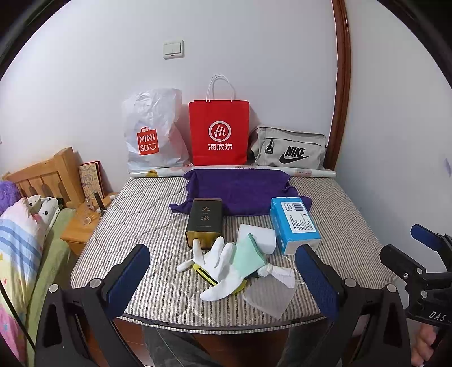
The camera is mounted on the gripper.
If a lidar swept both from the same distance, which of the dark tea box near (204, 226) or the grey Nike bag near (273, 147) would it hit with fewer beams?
the dark tea box
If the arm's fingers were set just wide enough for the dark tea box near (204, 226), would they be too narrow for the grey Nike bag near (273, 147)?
yes
